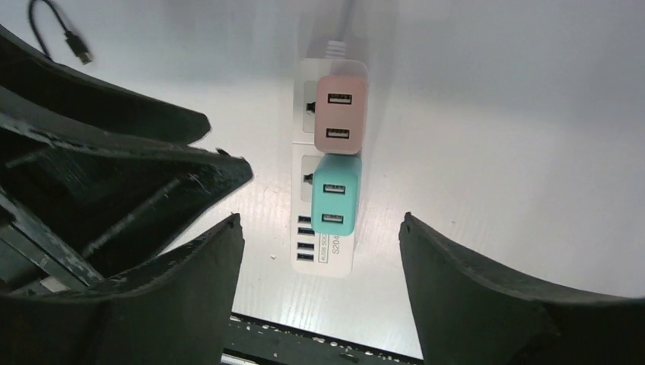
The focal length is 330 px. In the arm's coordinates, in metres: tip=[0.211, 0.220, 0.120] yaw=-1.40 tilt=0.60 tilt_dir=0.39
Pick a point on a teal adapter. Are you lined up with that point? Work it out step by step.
Teal adapter: pixel (337, 175)
Spot straight below the gripper: (331, 192)
Gap right in the image ≈ 0.003 m
Gap up in the image ≈ 0.011 m
Image right, in the arm's axes = (cos(yaw), sin(yaw)) = (cos(-1.40), sin(-1.40)) = (0.170, -0.985)
Image up, in the arm's axes = (-sin(yaw), cos(yaw)) = (0.985, 0.170)
Move = gap right × image right + gap up × image up = 0.003 × (0.170, -0.985) + 0.011 × (0.985, 0.170) = (0.011, -0.001) m
Target = tip + move = (0.211, 0.220) + (0.011, -0.001) = (0.222, 0.219) m
Length of the move = √(0.011² + (-0.001)²) = 0.011 m
Lined up (within 0.02 m)? 0.011 < 0.02, so yes
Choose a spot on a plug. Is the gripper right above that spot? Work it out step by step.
Plug: pixel (341, 90)
Spot straight below the gripper: (331, 192)
Gap right in the image ≈ 0.004 m
Gap up in the image ≈ 0.055 m
Image right, in the arm's axes = (cos(yaw), sin(yaw)) = (cos(-1.40), sin(-1.40)) = (0.170, -0.985)
Image up, in the arm's axes = (-sin(yaw), cos(yaw)) = (0.985, 0.170)
Move = gap right × image right + gap up × image up = 0.004 × (0.170, -0.985) + 0.055 × (0.985, 0.170) = (0.055, 0.005) m
Target = tip + move = (0.211, 0.220) + (0.055, 0.005) = (0.266, 0.225) m
Length of the move = √(0.055² + 0.005²) = 0.055 m
Lined up (within 0.02 m)? 0.055 ≥ 0.02, so no
